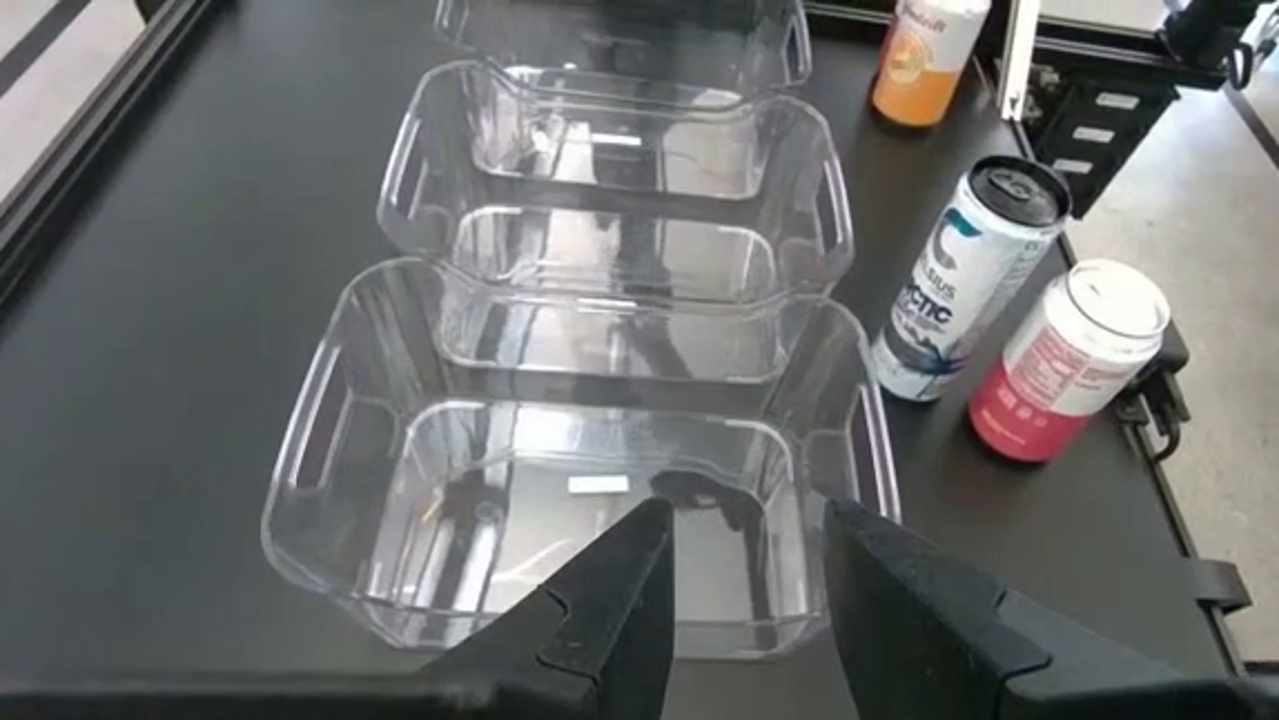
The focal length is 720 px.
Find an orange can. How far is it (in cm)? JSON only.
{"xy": [934, 32], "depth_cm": 58.8}
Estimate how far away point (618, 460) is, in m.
0.41
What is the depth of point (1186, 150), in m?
2.31
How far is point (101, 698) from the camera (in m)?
0.03
